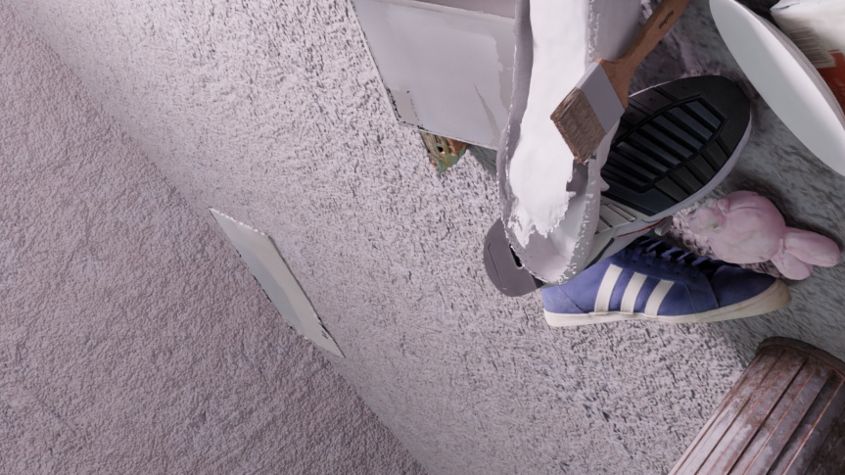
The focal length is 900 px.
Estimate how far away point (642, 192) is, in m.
0.651
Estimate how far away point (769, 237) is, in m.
0.655
